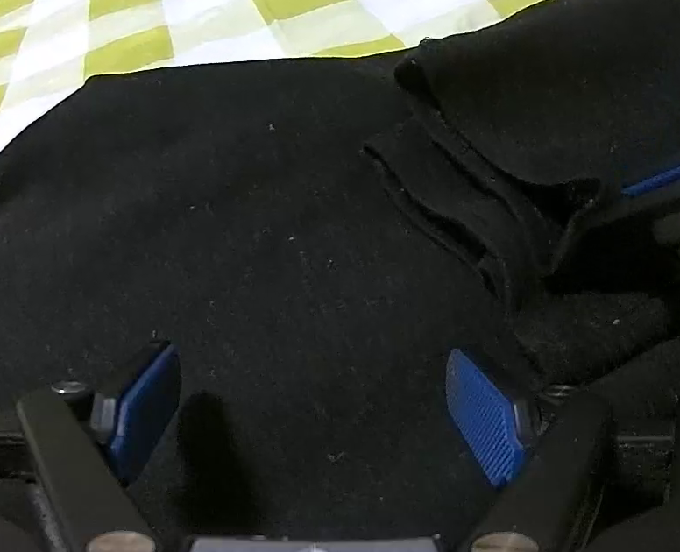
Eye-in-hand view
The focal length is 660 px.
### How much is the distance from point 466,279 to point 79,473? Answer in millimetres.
126 millimetres

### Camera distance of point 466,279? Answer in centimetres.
17.9 centimetres

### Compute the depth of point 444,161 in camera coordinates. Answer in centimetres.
19.7 centimetres

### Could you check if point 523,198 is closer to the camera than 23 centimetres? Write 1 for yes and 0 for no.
1

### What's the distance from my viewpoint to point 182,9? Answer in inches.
14.9 inches

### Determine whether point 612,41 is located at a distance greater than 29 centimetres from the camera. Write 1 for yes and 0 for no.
0

